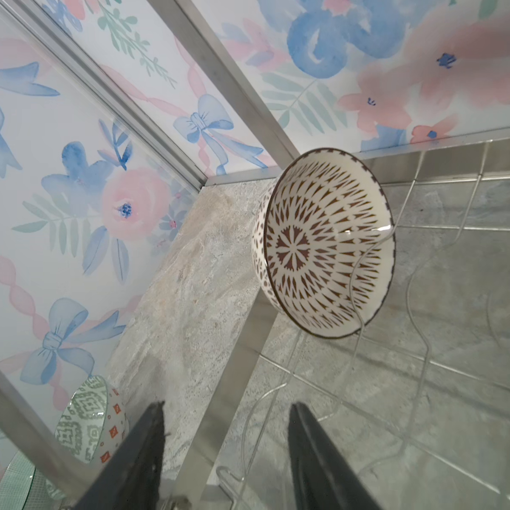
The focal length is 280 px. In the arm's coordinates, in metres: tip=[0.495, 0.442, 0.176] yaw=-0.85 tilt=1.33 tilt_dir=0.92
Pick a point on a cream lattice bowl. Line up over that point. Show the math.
Cream lattice bowl: pixel (321, 247)
Where the gripper would land: (380, 483)
Offset right in the picture ≈ 0.026 m (measured parallel to the ground, though from here the point appears left of the landing spot)
Offset up in the picture ≈ 0.137 m
Picture right, in the arm's axes = (cos(yaw), sin(yaw)) = (cos(-0.85), sin(-0.85)) = (0.660, -0.751)
Picture up, in the arm's axes = (-sin(yaw), cos(yaw)) = (0.751, 0.660)
Move = offset right × picture right + offset up × picture up = 0.026 × (0.660, -0.751) + 0.137 × (0.751, 0.660) = (0.120, 0.071) m
New position = tip + move = (0.495, 0.442) + (0.120, 0.071) = (0.615, 0.513) m
Length of the move = √(0.120² + 0.071²) = 0.139 m
Lined up already (within 0.02 m)? 0.139 ≥ 0.02, so no
